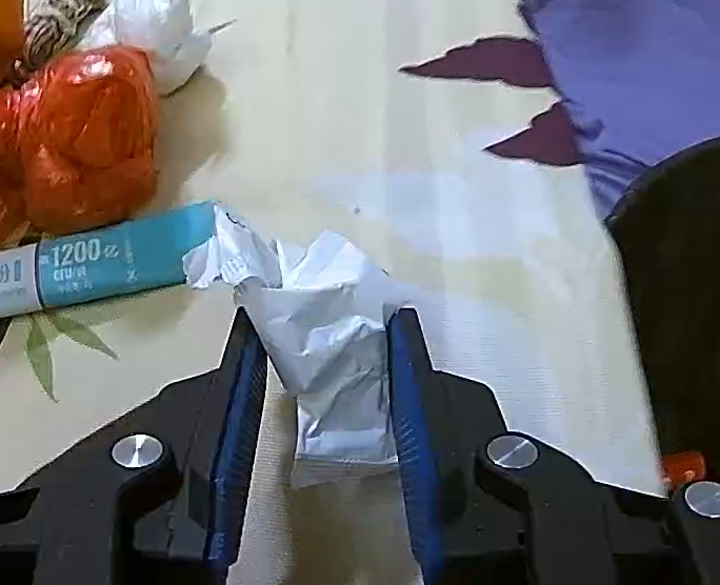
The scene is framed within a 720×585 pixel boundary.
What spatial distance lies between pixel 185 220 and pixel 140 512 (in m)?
0.104

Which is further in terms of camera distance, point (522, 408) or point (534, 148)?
point (534, 148)

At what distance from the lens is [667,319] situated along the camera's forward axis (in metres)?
0.314

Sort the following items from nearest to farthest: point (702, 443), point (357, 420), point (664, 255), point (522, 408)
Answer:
point (357, 420), point (522, 408), point (664, 255), point (702, 443)

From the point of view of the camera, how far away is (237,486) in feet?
0.273

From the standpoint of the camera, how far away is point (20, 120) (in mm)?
149

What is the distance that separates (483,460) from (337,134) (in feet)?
0.416

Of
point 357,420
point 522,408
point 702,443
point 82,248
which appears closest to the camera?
point 357,420

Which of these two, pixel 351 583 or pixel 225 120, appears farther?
pixel 225 120

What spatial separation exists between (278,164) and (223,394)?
100 millimetres

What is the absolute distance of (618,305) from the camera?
0.149 m

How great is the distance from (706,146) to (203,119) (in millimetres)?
225

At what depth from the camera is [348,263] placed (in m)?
0.121

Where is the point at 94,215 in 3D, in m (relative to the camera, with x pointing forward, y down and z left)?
(0.160, -0.019, 0.070)

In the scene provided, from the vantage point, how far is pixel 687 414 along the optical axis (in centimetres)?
34.7

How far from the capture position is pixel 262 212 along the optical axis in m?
0.172

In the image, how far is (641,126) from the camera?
3.432 ft

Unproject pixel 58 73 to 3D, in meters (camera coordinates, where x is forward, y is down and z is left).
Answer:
(0.150, -0.055, 0.080)

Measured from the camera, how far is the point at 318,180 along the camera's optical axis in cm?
17.7

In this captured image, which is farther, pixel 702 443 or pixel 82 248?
pixel 702 443

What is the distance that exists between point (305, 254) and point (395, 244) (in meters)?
0.045

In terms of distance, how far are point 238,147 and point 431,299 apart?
0.250ft

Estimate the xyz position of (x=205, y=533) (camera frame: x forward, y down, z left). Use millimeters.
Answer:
(73, 30, 18)
